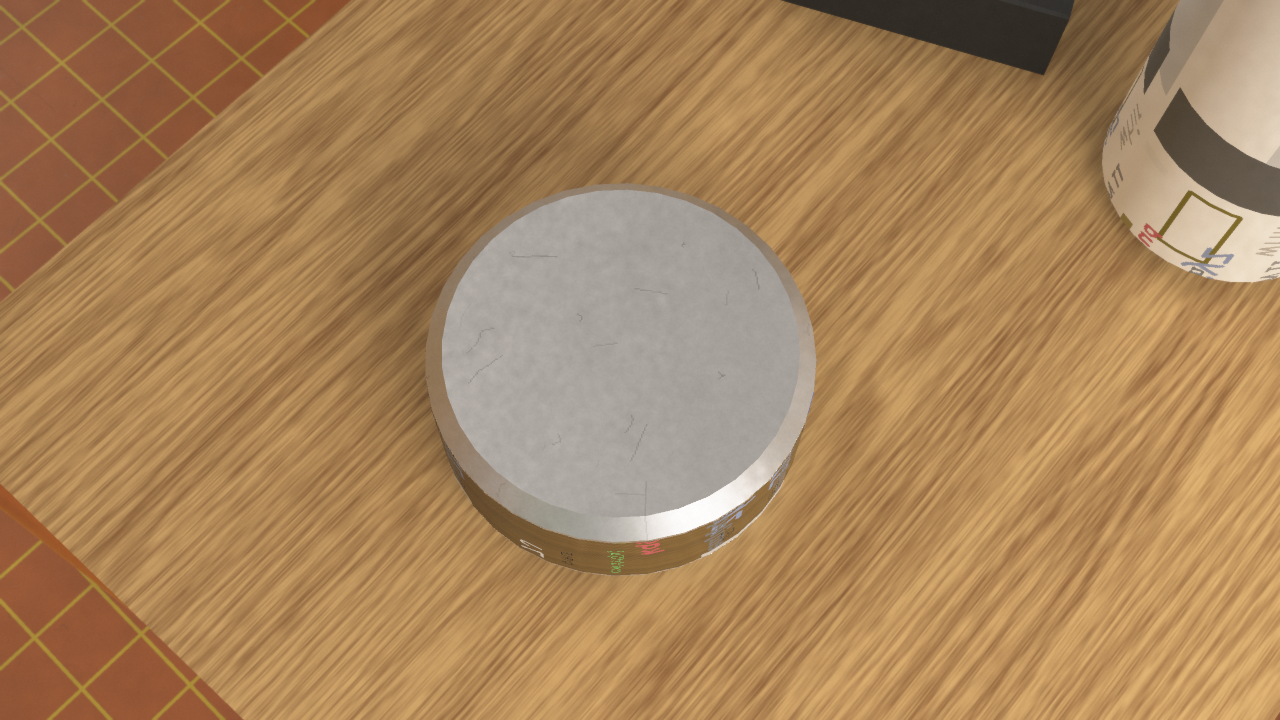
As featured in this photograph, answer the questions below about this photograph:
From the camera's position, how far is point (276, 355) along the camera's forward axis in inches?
13.88

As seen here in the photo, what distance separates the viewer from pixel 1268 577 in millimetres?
334

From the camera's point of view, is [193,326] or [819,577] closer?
[819,577]

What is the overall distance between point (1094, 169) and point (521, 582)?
179 millimetres

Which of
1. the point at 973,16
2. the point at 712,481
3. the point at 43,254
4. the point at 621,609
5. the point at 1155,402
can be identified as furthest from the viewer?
the point at 43,254

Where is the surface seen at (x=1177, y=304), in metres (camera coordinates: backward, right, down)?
(-0.361, 0.132, -0.014)

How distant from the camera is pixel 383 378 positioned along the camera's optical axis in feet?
1.150

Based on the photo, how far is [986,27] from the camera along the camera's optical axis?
376 millimetres

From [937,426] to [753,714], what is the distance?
0.266ft

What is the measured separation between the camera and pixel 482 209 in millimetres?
369

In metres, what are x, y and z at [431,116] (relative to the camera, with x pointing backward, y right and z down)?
(-0.380, -0.054, -0.063)

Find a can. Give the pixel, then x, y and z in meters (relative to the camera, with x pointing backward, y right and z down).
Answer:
(620, 377), at (-0.313, -0.004, 0.004)

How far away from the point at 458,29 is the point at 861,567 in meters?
0.176

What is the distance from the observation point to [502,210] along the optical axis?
1.210ft

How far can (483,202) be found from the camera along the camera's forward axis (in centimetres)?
37.0

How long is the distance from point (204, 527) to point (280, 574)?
0.070 feet

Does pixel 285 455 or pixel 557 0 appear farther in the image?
pixel 557 0

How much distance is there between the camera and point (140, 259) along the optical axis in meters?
0.362
